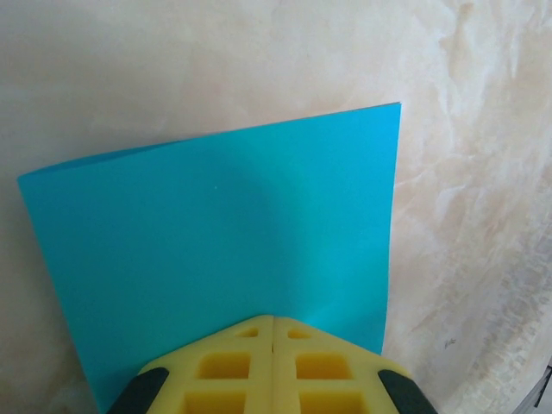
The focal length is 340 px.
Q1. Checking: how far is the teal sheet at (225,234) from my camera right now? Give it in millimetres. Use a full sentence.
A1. Seen from the camera, the teal sheet at (225,234) lies at a depth of 74 millimetres.

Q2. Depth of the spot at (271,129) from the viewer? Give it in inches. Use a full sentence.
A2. The spot at (271,129) sits 2.9 inches from the camera.

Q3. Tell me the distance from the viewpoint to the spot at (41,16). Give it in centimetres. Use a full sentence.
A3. The spot at (41,16) sits 4.6 centimetres from the camera.

